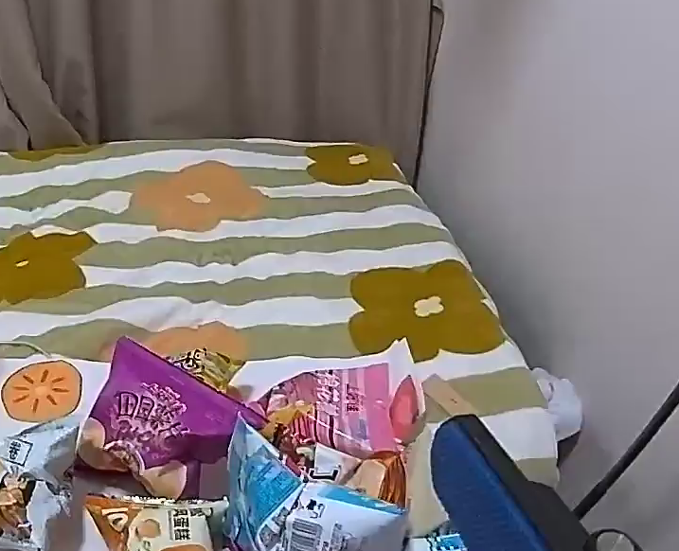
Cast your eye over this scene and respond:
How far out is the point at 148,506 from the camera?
372 mm

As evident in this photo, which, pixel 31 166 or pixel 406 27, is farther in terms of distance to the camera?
pixel 406 27

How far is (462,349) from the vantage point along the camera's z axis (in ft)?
2.923

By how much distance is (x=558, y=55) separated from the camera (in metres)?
1.008

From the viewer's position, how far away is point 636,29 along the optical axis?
0.793 meters

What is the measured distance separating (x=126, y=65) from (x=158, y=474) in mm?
1296

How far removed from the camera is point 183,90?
1.445 m

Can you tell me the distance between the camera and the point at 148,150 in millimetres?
1341

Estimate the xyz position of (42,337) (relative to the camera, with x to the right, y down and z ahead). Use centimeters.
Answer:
(-44.9, 9.9, 80.0)

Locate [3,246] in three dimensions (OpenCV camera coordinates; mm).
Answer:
(-640, -54, 980)

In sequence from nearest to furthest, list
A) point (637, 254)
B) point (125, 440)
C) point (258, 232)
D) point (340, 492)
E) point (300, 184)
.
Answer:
point (340, 492)
point (125, 440)
point (637, 254)
point (258, 232)
point (300, 184)

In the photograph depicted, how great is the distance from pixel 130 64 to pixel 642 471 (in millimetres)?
1457

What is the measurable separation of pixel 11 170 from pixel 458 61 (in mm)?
1133

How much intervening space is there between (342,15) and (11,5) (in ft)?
2.828

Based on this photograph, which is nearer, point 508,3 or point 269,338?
point 269,338

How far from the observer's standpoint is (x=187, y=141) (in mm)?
1401

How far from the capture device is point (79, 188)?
1177mm

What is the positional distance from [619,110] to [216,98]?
1.038 metres

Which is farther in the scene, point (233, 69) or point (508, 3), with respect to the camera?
point (233, 69)

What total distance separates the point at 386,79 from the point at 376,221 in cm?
55.1

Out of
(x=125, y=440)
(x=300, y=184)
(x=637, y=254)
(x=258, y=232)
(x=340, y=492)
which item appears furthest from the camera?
(x=300, y=184)

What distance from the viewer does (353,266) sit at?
106.8 centimetres

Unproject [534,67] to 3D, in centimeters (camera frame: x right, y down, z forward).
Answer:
(41.9, -40.7, 109.3)
